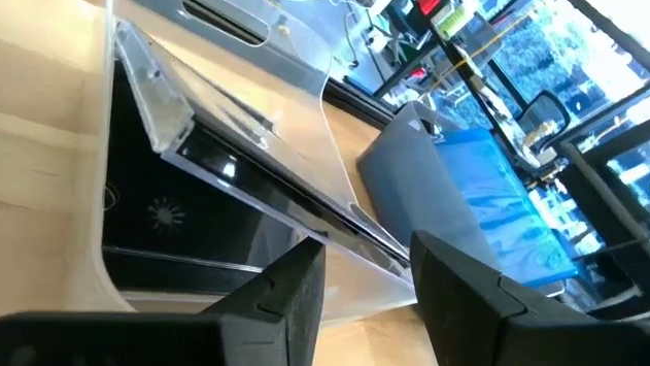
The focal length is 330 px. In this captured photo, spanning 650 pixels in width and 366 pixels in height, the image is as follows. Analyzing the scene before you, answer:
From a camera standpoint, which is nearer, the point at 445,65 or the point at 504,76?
the point at 445,65

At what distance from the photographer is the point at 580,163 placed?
779 mm

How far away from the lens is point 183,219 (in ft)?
0.60

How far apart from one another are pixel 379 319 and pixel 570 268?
17.3 centimetres

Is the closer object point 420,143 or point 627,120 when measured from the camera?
point 420,143

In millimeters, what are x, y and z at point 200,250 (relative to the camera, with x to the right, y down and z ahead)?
(-67, 36, 180)

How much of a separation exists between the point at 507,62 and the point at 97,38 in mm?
3722

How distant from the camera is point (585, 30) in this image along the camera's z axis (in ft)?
9.20

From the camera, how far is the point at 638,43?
2.55 meters

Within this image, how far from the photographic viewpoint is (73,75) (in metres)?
0.19

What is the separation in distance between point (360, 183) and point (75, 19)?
25.1cm

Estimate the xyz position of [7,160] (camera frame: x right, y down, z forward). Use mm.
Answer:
(-137, -10, 144)

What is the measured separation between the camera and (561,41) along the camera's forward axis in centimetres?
291.4

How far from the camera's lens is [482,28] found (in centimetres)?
250.9

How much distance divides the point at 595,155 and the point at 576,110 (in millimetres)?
2531

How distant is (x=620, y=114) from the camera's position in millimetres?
2639

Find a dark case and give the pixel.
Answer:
(242, 189)

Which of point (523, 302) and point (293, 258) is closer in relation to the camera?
point (523, 302)
